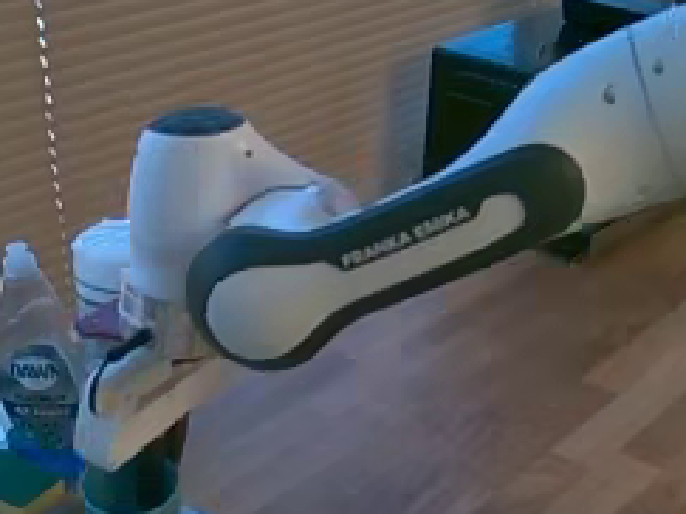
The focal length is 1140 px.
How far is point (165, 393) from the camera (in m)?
0.894
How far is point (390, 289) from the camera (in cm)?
71.3
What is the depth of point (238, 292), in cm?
72.6
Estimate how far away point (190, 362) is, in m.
0.889
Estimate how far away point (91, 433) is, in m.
0.857
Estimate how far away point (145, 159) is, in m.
0.809
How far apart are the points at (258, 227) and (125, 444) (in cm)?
21.7
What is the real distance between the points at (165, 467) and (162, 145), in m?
0.293
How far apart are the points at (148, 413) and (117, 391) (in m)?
0.051
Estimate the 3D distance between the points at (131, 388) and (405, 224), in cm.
25.4
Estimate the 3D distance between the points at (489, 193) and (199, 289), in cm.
19.6
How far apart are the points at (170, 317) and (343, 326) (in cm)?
16.5
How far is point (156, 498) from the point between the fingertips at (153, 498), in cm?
1.6
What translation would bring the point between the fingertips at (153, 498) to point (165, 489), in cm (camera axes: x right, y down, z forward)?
1.1, -0.9, -1.5
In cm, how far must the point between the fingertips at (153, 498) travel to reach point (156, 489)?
2.5
